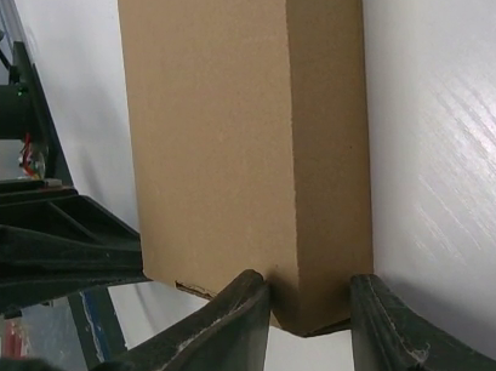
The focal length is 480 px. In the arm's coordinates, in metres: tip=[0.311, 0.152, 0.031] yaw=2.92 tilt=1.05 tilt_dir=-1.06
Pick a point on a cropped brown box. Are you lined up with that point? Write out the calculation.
Cropped brown box: pixel (244, 53)
Going straight down, the gripper lands at: (310, 280)
Gap right in the picture ≈ -0.023 m
Gap up in the picture ≈ 0.071 m
Picture right, in the arm's axes = (cos(yaw), sin(yaw)) = (cos(2.92), sin(2.92)) = (-0.976, 0.220)
Picture up, in the arm's axes = (-sin(yaw), cos(yaw)) = (-0.220, -0.976)
Move = gap right × picture right + gap up × picture up = -0.023 × (-0.976, 0.220) + 0.071 × (-0.220, -0.976) = (0.007, -0.074) m
Goal = tip + move = (0.311, 0.152) + (0.007, -0.074) = (0.318, 0.078) m
Length of the move = √(0.007² + (-0.074)²) = 0.074 m
Lined up (within 0.02 m)? 0.074 ≥ 0.02, so no
